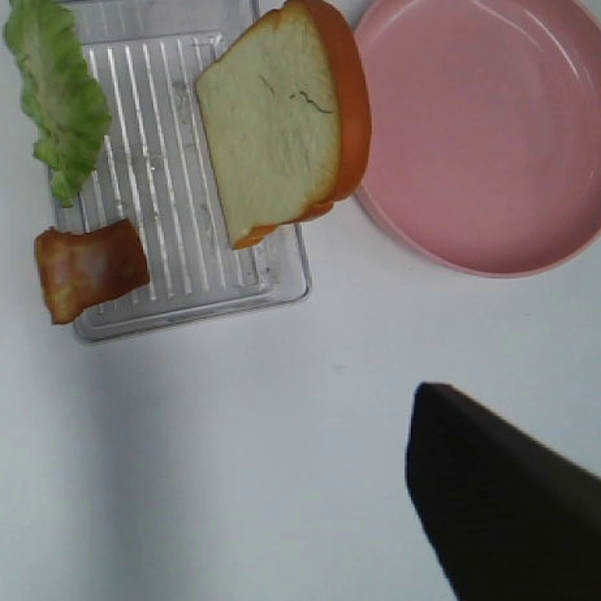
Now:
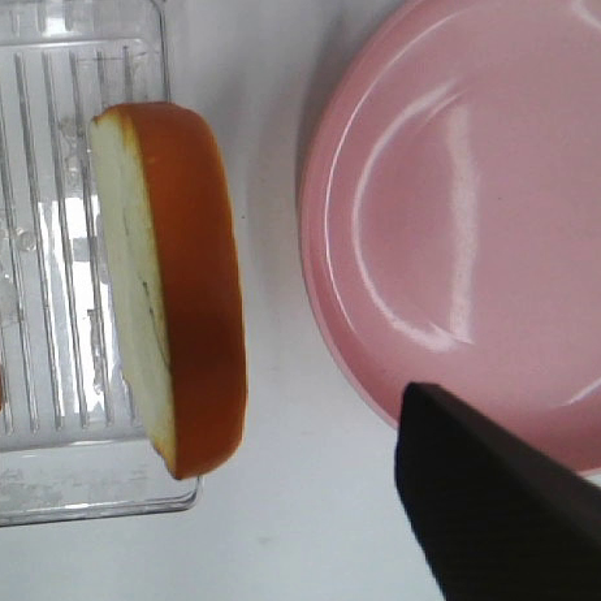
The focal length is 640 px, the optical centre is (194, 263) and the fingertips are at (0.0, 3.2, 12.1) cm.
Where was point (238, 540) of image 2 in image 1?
[321, 367]
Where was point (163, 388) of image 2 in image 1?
[323, 143]
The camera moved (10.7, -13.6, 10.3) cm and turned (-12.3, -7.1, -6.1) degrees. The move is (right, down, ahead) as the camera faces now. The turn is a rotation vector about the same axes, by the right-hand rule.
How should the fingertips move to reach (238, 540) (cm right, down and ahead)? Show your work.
In image 1: (321, 367)
Lens distortion: small
With the camera's turn undone = (321, 367) rotated by (12.3, 7.1, 6.1) degrees = (399, 247)
Parallax in y = 247 - 540 = -293 px
Pixels from centre = 247 - 263 = -16 px
Depth = (focal length * move down - pixels from centre * move ahead) / parallax = (640 * (-13.6) - (-16) * 10.3) / (-293) = (-8704 - (-164.8)) / (-293) = -8539.2 / (-293) = 29.1 cm
Right of the camera = (x - centre x) * depth / focal length = (238 - 194) * 29.1 / 640 = 2.0 cm
Down from the camera = (y - centre y) * depth / focal length = (540 - 263) * 29.1 / 640 = 12.6 cm
From the fingertips = (right, down, depth) - fingertips = (2.0, 12.6, 29.1) - (0.0, 3.2, 12.1) = (2.0, 9.4, 17.0) cm
Would closing now pinch that exact spot? no
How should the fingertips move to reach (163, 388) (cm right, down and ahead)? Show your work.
In image 1: (323, 143)
Lens distortion: small
With the camera's turn undone = (323, 143) rotated by (12.3, 7.1, 6.1) degrees = (441, 6)
Parallax in y = 6 - 388 = -382 px
Pixels from centre = 6 - 263 = -257 px
Depth = (focal length * move down - pixels from centre * move ahead) / parallax = (640 * (-13.6) - (-257) * 10.3) / (-382) = (-8704 - (-2647.1)) / (-382) = -6056.9 / (-382) = 15.9 cm
Right of the camera = (x - centre x) * depth / focal length = (163 - 194) * 15.9 / 640 = -0.8 cm
Down from the camera = (y - centre y) * depth / focal length = (388 - 263) * 15.9 / 640 = 3.1 cm
From the fingertips = (right, down, depth) - fingertips = (-0.8, 3.1, 15.9) - (0.0, 3.2, 12.1) = (-0.8, -0.1, 3.8) cm
Would closing now pinch that exact spot? no
